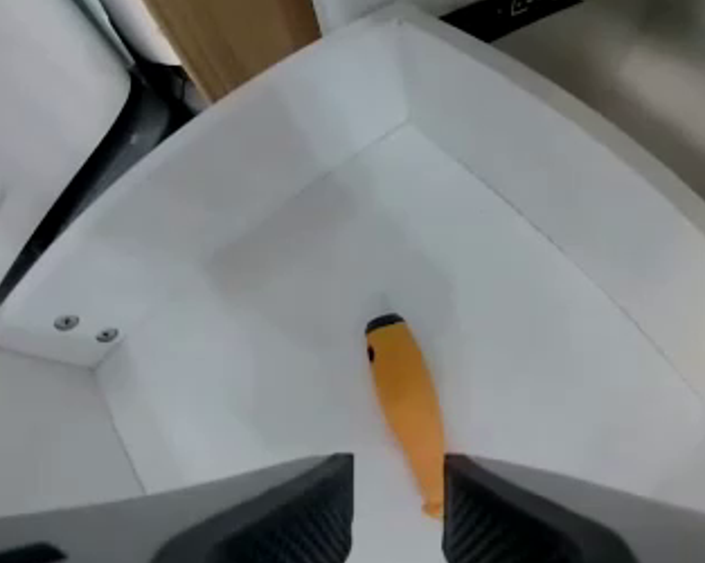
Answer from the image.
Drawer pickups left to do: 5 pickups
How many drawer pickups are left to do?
There are 5 pickups left to do.
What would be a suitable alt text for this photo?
A robot gripper's view of an orange handle-shaped object with a black end, lying in a white drawer.
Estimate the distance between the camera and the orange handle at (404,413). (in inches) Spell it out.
six inches
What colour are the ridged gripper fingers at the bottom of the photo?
The ridged gripper fingers are black or dark grey.
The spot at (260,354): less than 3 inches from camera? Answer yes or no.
no
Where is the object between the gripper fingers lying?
Inside a white drawer or tray
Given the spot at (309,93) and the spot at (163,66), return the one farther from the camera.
the spot at (163,66)
